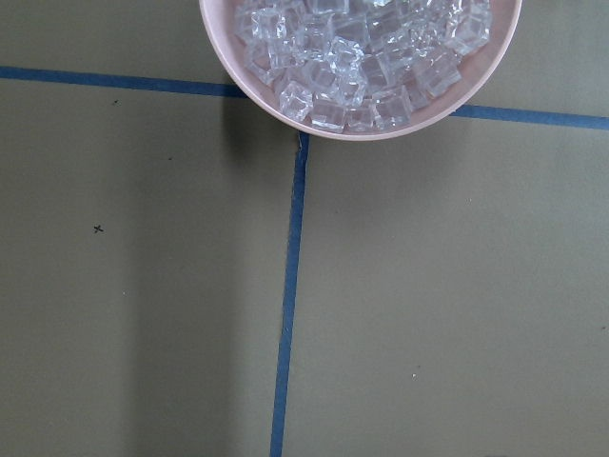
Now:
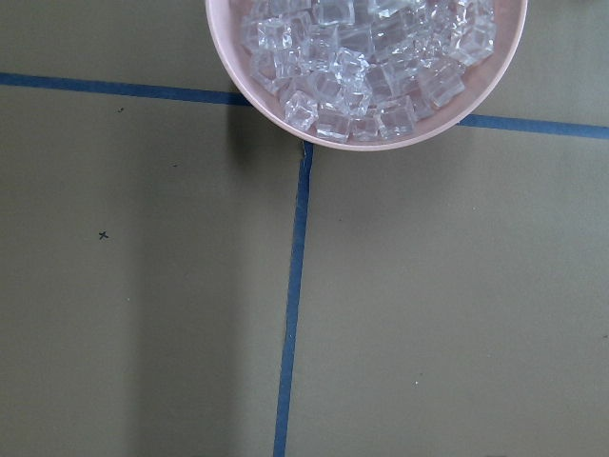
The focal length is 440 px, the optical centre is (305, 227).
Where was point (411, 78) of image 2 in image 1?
[407, 68]
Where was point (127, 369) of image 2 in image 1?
[124, 363]
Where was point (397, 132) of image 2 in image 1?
[392, 123]
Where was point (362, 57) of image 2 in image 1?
[357, 46]
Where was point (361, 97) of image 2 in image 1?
[356, 87]
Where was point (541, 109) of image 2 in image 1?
[538, 99]
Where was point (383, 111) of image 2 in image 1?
[379, 101]
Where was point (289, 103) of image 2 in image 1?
[284, 93]
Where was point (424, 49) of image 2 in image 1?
[420, 38]
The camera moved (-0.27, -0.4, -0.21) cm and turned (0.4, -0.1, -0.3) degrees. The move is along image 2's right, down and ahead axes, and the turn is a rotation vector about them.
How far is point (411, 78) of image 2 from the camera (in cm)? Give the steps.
In image 1: (407, 68)
Lens distortion: small
Without the rotation = (407, 68) rotated by (-0.4, 0.1, 0.3) degrees = (408, 72)
Parallax in y = 72 − 78 = -6 px, too small to triangulate
Estimated depth ≈ 31.3 cm
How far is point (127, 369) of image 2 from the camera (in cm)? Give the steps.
In image 1: (124, 363)
Lens distortion: small
Without the rotation = (124, 363) rotated by (-0.4, 0.1, 0.3) degrees = (124, 365)
Parallax in y = 365 − 369 = -4 px, too small to triangulate
Estimated depth ≈ 38.1 cm
